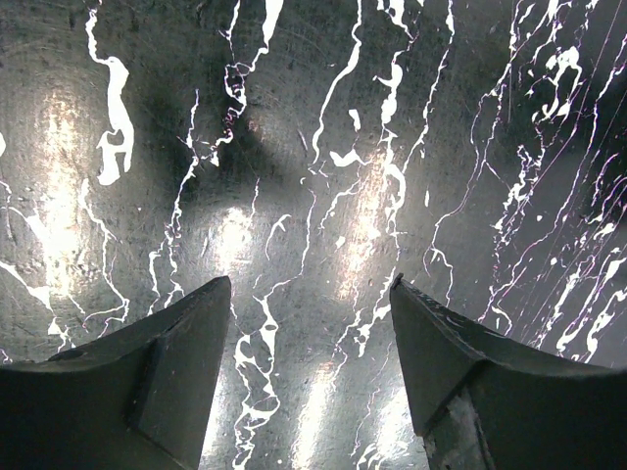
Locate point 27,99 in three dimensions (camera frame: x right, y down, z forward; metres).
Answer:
(-0.110, -0.054, 0.145)

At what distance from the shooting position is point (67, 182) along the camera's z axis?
0.528 feet

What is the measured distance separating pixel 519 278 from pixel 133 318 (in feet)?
0.878

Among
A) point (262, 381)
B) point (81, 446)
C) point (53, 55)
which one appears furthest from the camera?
point (262, 381)

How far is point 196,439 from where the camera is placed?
0.110 m

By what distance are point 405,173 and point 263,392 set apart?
16.3 cm

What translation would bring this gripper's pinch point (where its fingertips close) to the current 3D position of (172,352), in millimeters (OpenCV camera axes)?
(-32, 8, -58)

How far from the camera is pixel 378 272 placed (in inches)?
9.42

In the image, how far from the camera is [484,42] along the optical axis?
0.203m

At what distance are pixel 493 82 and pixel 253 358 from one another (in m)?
0.214

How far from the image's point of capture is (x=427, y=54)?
194 mm

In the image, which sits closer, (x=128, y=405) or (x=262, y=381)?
(x=128, y=405)

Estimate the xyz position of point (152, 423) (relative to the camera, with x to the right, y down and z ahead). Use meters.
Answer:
(-0.035, 0.039, 0.080)

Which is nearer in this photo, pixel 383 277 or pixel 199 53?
pixel 199 53

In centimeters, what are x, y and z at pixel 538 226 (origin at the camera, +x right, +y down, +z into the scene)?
(16.2, -0.9, 27.5)

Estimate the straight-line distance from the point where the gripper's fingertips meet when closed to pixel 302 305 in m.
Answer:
0.082

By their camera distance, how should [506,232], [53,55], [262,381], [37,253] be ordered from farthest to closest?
1. [506,232]
2. [262,381]
3. [37,253]
4. [53,55]

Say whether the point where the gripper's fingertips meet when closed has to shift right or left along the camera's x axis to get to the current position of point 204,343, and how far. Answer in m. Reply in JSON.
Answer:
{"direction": "left", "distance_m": 0.032}

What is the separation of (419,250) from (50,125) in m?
0.203

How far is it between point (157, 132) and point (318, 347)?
159 mm

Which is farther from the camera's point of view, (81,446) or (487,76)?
(487,76)

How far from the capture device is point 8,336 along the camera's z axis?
6.96 inches

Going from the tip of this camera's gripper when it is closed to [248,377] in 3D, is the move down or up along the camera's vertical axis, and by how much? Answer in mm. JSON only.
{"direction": "down", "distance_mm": 67}

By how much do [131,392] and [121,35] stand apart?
139 mm

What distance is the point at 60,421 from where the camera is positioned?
0.180ft

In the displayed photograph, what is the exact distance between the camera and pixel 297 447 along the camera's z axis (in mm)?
279

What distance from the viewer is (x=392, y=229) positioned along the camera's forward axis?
0.230 metres
